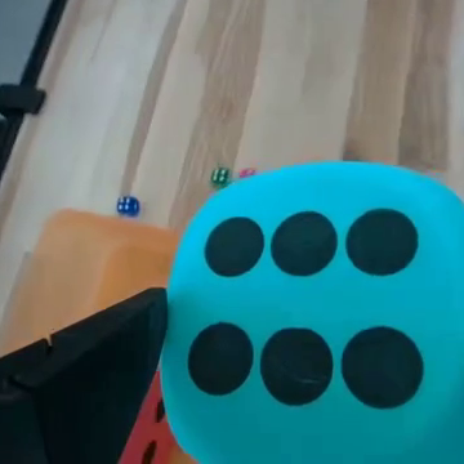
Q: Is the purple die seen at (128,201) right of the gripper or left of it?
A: left
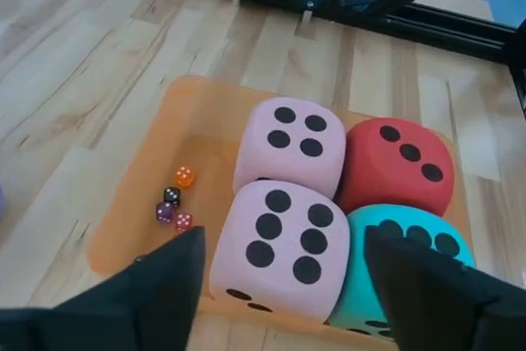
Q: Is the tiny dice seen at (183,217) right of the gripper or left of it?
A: left
